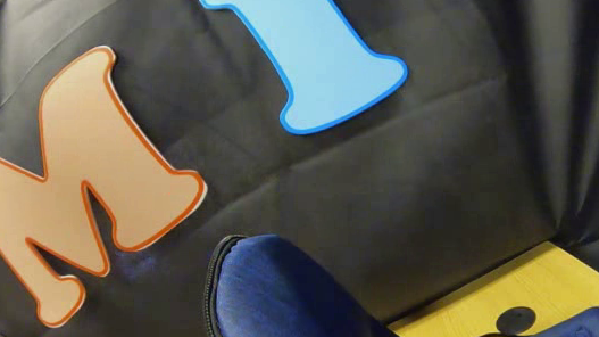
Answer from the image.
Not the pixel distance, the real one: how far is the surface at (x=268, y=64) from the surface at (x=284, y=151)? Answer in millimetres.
116 mm
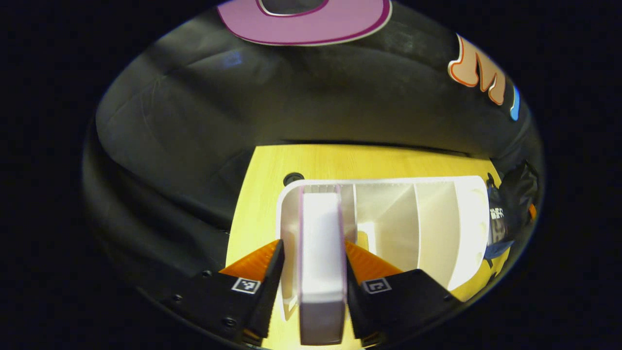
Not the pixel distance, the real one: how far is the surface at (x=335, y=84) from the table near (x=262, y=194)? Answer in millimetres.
321 mm
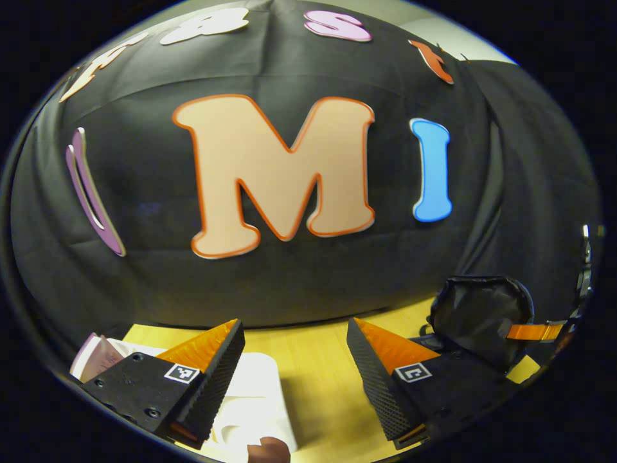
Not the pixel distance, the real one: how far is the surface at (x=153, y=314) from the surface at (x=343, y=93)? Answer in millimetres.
753 mm
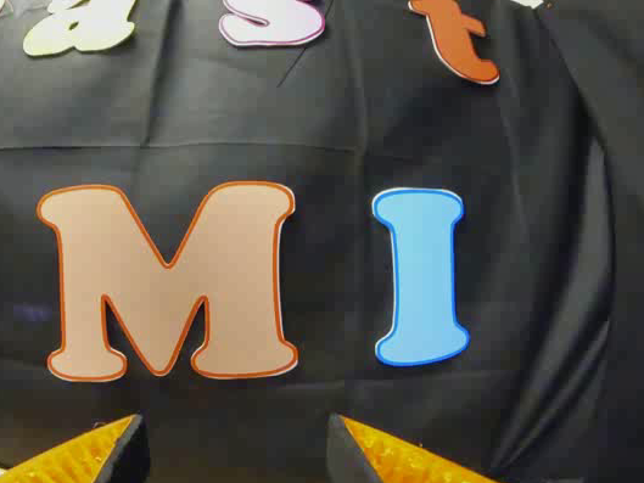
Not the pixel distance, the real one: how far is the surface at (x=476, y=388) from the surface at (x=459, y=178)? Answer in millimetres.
383 mm
